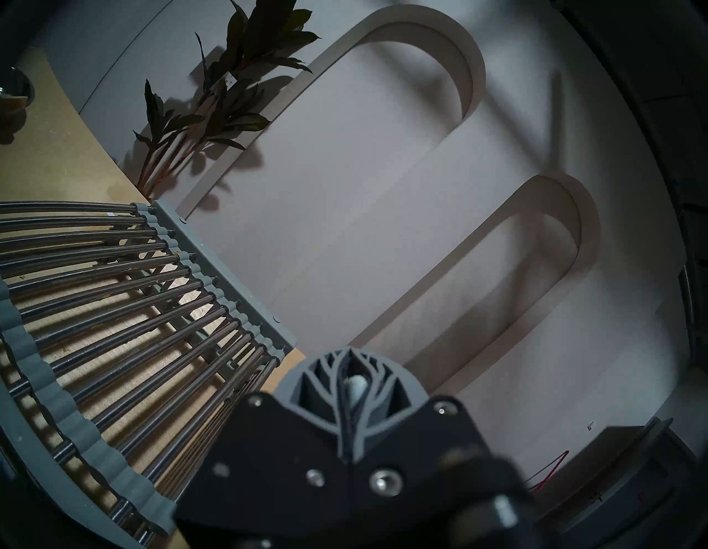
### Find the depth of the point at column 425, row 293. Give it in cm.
179.1 centimetres

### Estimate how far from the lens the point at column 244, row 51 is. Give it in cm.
114.1 centimetres

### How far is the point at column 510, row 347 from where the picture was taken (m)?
1.696 metres

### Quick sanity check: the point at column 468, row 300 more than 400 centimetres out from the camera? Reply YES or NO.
NO

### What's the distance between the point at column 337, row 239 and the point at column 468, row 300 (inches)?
39.6 inches

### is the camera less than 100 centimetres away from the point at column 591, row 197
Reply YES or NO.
NO

